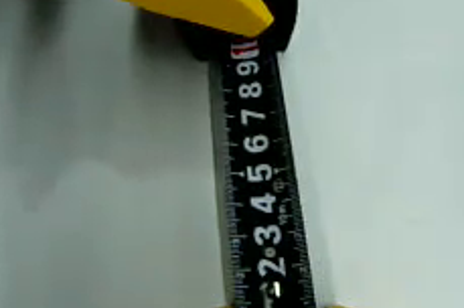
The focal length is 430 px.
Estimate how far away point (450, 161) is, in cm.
14.4
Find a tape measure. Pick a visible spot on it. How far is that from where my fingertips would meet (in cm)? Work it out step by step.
Where the fingertips would meet: at (292, 294), depth ≈ 12.5 cm
Tape measure: at (272, 294), depth ≈ 10.8 cm
Ahead = object depth - fingertip depth = 10.8 - 12.5 = -1.7 cm
Right of the fingertips ≈ -0.6 cm
Down from the fingertips ≈ -0.8 cm
Straight-line distance = sqrt(ahead^2 + right^2 + down^2) = sqrt((-1.7)^2 + (-0.6)^2 + (-0.8)^2) = 2.0 cm
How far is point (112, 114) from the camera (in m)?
0.156
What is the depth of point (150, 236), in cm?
13.6
